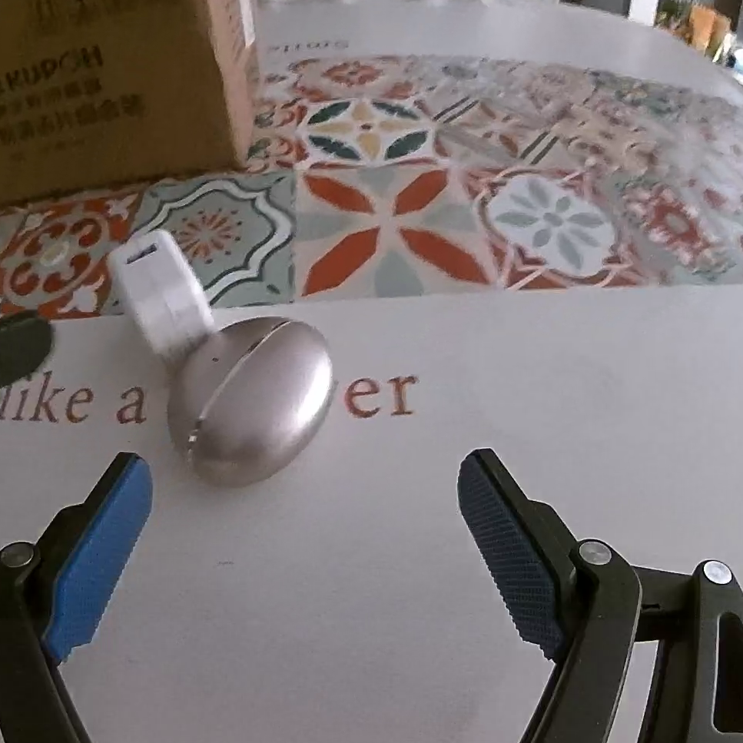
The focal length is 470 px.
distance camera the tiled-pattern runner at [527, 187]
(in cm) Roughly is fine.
24 centimeters

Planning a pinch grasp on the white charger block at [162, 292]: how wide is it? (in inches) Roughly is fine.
1 inch

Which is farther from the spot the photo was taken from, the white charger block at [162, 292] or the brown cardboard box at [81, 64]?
the brown cardboard box

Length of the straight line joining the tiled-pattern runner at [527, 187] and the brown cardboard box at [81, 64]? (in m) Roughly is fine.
0.25 meters

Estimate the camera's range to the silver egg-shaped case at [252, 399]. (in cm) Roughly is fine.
14 centimeters

